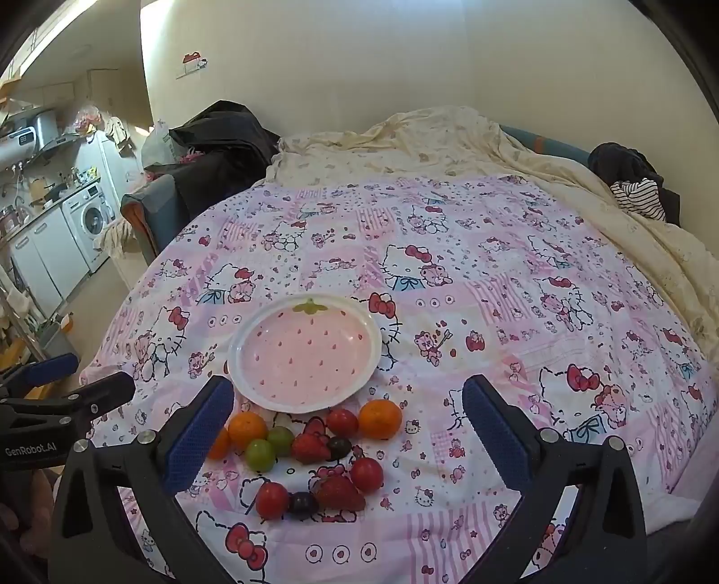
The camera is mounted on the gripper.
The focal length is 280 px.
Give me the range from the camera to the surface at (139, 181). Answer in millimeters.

It's 747 mm away.

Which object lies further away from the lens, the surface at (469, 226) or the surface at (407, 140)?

That would be the surface at (407, 140).

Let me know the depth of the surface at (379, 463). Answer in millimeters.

Maybe 220 mm.

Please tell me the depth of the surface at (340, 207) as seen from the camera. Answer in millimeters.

710 mm, roughly.

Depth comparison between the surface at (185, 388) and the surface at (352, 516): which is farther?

Farther: the surface at (185, 388)

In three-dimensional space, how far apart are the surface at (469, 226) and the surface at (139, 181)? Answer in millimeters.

Just about 1100 mm.

